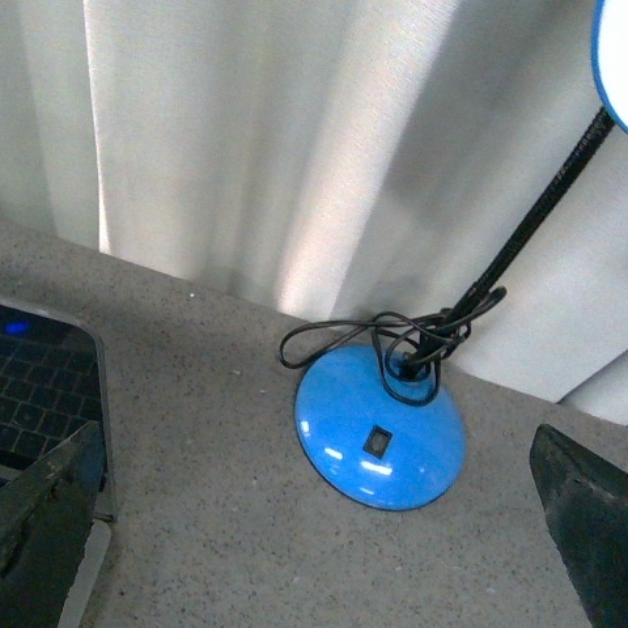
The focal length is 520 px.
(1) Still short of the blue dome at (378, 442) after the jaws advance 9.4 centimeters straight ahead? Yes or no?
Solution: yes
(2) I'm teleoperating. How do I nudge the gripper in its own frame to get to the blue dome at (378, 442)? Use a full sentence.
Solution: Measured from the fingertips in the gripper's own frame, the blue dome at (378, 442) lies 0.074 meters to the right, 0.193 meters down and 0.204 meters forward.
